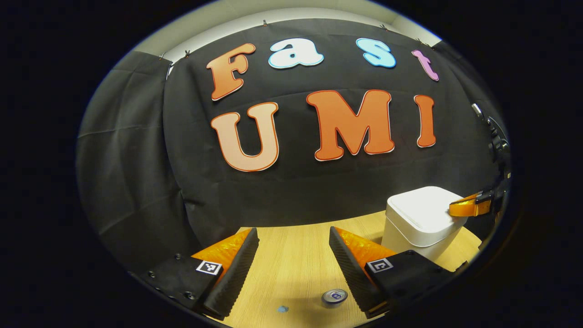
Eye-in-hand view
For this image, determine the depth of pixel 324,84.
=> roughly 43.0 centimetres
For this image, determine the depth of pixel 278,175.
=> roughly 54.3 centimetres
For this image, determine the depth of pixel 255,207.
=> roughly 59.3 centimetres
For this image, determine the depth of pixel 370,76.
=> roughly 40.5 centimetres
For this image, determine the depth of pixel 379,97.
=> roughly 42.5 centimetres
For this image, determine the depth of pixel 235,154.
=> roughly 52.9 centimetres
